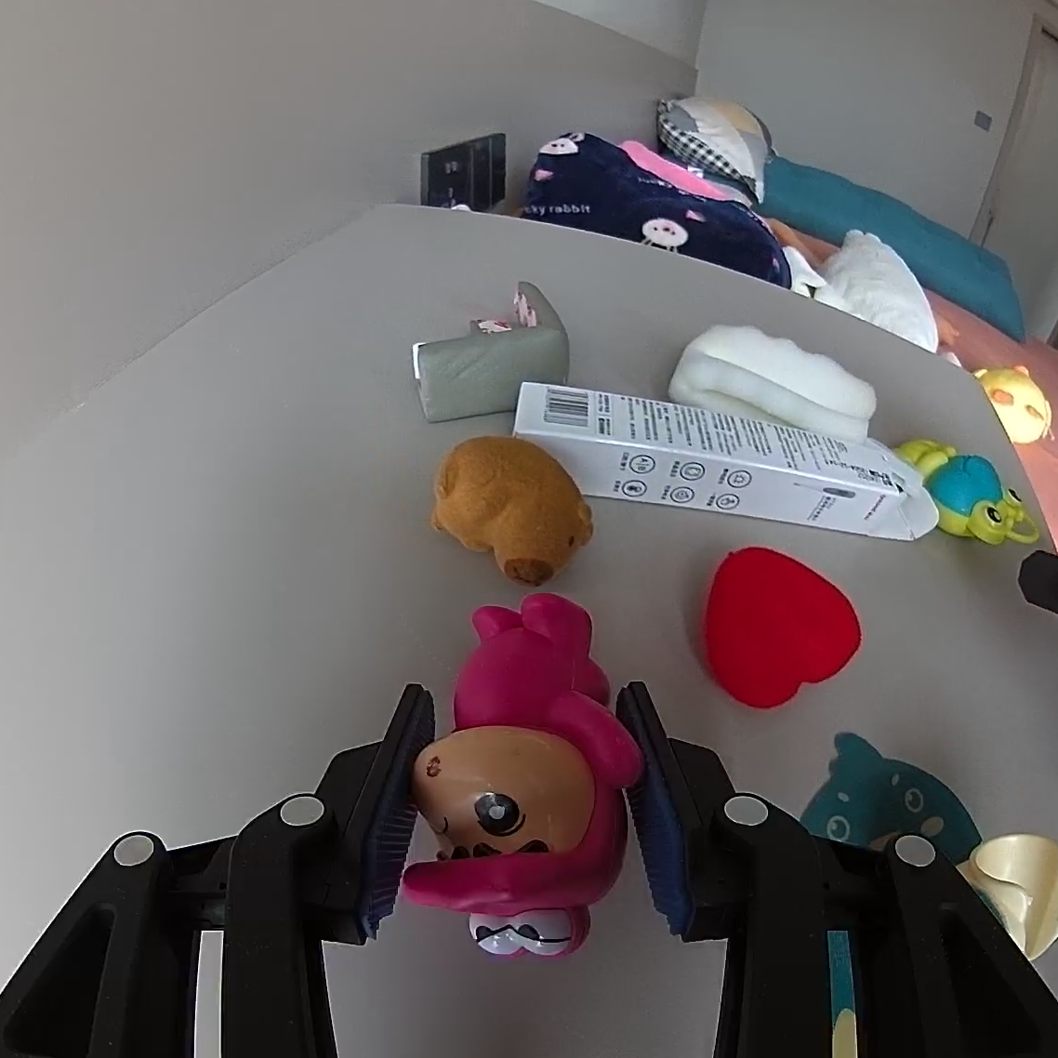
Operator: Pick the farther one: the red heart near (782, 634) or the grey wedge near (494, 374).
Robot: the grey wedge
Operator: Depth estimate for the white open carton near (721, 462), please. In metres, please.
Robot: 0.176 metres
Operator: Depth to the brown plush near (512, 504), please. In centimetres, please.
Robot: 15.3 centimetres
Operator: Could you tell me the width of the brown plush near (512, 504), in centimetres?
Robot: 4.5 centimetres
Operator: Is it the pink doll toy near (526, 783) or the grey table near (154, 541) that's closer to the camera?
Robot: the pink doll toy
